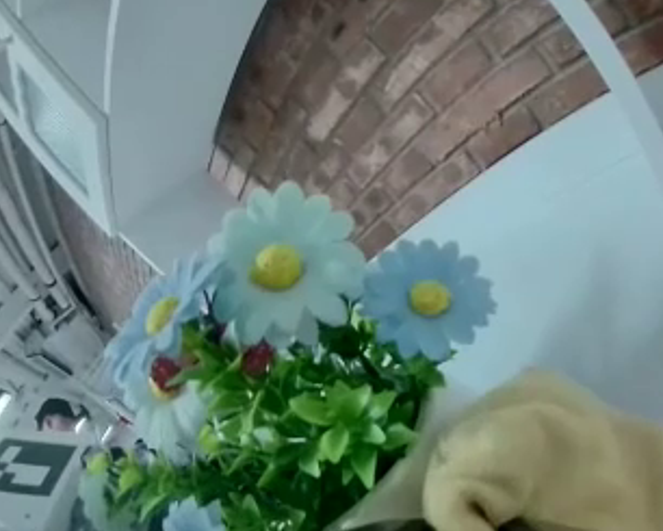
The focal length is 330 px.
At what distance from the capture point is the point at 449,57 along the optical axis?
0.457 meters

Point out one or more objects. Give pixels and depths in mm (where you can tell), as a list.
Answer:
- flowers [300, 393]
- yellow cloth [516, 480]: 74 mm

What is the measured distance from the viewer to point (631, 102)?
0.135 m

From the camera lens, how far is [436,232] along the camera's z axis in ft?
1.850

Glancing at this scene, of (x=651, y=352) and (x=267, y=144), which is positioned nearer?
(x=651, y=352)

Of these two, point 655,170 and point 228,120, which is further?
point 228,120

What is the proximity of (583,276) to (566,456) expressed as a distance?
19.6 cm

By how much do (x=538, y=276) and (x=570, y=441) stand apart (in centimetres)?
23.0

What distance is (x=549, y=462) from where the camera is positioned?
0.253ft

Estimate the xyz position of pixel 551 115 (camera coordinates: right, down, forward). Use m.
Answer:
(0.291, -0.238, 0.406)

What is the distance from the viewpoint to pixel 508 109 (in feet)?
1.456

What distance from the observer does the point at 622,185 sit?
0.846ft

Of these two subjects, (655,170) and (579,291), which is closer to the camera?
(655,170)

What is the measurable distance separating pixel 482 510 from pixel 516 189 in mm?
457

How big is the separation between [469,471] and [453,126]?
1.782ft

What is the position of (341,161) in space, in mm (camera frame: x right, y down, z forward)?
(13, -207, 691)

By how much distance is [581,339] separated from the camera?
0.170 meters

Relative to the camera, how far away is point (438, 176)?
0.580 metres
